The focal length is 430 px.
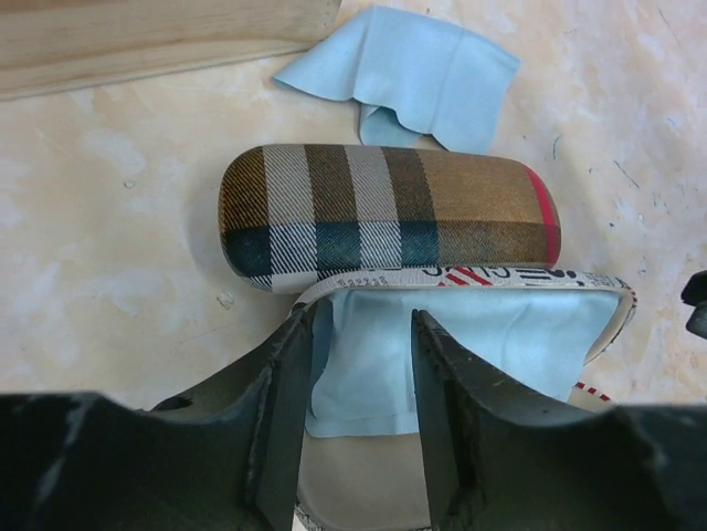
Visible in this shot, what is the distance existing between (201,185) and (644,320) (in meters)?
0.255

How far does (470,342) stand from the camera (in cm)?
18.3

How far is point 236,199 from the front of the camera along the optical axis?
0.160 meters

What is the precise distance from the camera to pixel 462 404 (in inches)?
2.92

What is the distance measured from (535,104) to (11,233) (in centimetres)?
26.9

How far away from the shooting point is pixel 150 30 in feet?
0.535

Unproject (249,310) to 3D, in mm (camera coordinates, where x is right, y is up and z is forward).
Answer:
(-47, -19, 184)

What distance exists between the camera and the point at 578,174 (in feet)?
0.845

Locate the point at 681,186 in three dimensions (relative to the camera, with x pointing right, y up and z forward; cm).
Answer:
(21.5, 5.3, 28.5)

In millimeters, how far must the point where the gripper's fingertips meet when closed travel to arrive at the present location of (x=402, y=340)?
30

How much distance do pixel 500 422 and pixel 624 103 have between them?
30.6cm

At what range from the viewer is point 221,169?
0.191 m

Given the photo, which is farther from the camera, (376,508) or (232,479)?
(376,508)

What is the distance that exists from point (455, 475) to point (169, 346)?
134 millimetres

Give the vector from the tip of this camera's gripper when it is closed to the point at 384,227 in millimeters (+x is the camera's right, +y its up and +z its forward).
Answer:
(9, 34, 18)

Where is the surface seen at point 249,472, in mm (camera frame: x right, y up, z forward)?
(-17, -32, 67)

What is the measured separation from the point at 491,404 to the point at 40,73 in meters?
0.195

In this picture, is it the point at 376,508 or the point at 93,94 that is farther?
the point at 93,94

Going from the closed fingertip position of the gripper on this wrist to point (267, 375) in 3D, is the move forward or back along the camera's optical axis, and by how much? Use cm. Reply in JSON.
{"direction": "back", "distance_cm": 5.9}

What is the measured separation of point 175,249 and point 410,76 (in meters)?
0.143

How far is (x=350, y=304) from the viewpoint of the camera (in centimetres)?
15.9

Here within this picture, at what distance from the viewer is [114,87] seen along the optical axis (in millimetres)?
183

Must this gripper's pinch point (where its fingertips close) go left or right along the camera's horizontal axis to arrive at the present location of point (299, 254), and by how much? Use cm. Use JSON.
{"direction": "left", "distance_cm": 2.2}

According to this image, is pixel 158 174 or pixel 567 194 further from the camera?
pixel 567 194

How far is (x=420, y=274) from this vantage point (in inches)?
6.21

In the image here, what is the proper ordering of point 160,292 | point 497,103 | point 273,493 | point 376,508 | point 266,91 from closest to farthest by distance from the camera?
1. point 273,493
2. point 376,508
3. point 160,292
4. point 266,91
5. point 497,103

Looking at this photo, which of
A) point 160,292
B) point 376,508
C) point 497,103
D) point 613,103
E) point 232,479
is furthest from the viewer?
point 613,103
